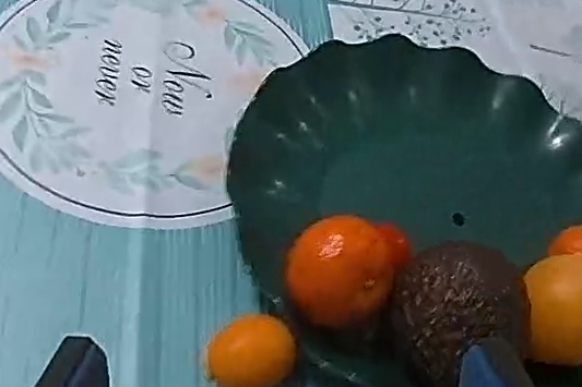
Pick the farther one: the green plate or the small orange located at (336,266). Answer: The green plate
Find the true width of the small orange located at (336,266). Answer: Approx. 45 millimeters
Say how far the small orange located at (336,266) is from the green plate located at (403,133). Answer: Approx. 142 millimeters
